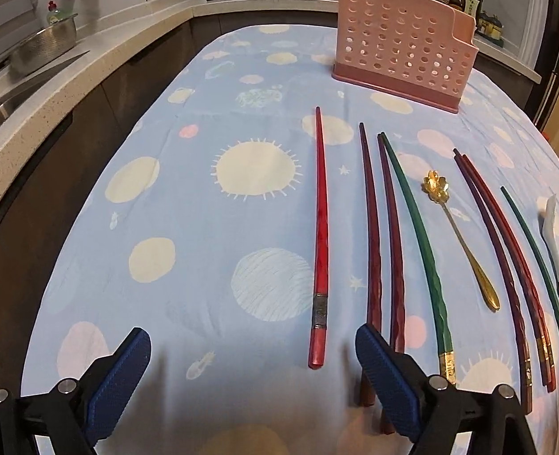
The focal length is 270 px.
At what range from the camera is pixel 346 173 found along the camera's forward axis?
0.209 meters

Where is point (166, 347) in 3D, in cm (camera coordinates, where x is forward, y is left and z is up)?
(12.9, 6.1, -6.5)

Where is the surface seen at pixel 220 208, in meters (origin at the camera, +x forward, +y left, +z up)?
(0.186, 0.040, 0.014)

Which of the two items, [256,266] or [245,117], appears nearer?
[256,266]

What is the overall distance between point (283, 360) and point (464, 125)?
0.349 m

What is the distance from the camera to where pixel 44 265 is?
10.64 inches

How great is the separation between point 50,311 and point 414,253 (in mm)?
257

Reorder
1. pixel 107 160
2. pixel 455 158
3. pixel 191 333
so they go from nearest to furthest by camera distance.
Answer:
pixel 191 333 < pixel 455 158 < pixel 107 160

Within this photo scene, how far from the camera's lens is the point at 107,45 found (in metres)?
0.377

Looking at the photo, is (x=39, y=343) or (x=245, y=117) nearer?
(x=39, y=343)

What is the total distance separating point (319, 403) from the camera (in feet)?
0.376

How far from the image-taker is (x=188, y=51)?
69.1 centimetres

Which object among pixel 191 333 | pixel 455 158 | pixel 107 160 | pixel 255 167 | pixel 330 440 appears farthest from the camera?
pixel 107 160

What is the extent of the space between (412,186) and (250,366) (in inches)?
7.12

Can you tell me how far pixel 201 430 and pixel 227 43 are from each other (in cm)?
56.4

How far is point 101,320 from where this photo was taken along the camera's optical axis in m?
0.136

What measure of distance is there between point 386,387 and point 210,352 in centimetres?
9.1

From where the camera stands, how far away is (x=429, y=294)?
0.494ft

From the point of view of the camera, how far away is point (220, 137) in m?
0.236

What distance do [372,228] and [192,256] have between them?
0.119m

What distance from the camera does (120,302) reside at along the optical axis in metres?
0.143

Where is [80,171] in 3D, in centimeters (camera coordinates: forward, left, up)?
(33.8, 30.6, 9.6)

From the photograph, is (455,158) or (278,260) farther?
(455,158)
